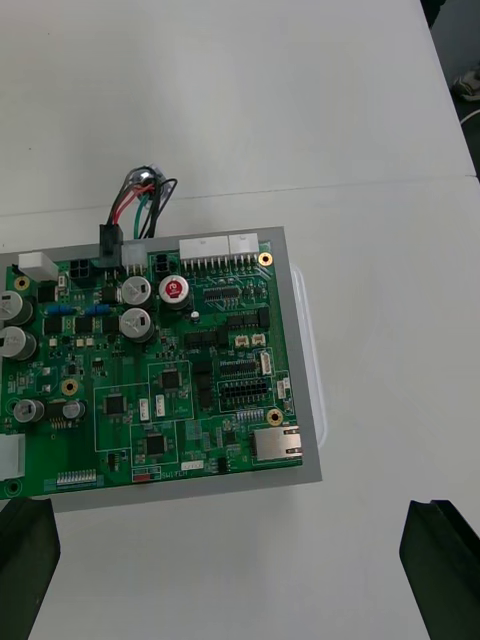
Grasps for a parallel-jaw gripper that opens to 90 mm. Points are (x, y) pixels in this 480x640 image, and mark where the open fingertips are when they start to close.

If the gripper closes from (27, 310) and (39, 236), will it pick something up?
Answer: Yes

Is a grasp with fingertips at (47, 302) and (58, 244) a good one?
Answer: Yes

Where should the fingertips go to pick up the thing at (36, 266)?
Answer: [[36, 296], [51, 248]]

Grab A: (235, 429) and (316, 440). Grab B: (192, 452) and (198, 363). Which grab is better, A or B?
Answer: A

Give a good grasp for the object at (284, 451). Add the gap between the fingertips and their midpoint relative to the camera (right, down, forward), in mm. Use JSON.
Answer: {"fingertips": [[273, 408], [278, 477]], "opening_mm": 38, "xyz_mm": [24, 70, 225]}

